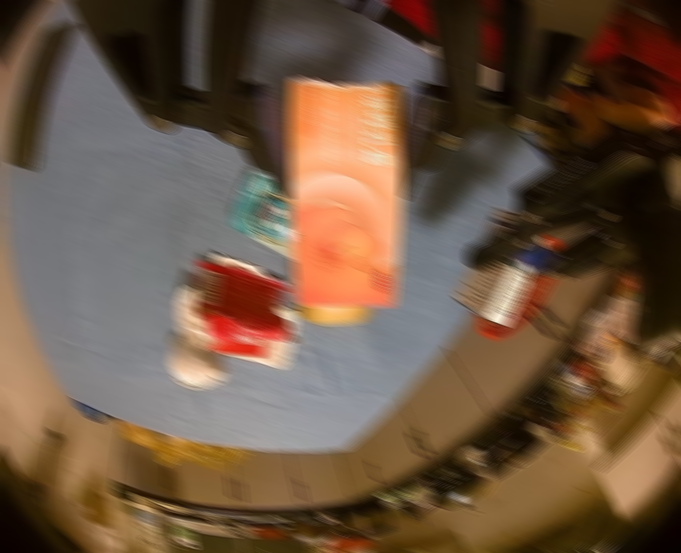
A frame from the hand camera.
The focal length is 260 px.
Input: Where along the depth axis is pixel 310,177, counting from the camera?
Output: 102 mm
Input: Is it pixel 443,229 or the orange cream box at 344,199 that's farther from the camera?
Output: pixel 443,229
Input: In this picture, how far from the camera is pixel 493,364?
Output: 829 mm
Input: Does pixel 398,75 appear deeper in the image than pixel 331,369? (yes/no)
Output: no
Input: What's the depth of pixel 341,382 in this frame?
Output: 357 mm
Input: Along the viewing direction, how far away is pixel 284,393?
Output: 343 mm
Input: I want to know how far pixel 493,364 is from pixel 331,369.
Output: 805 mm
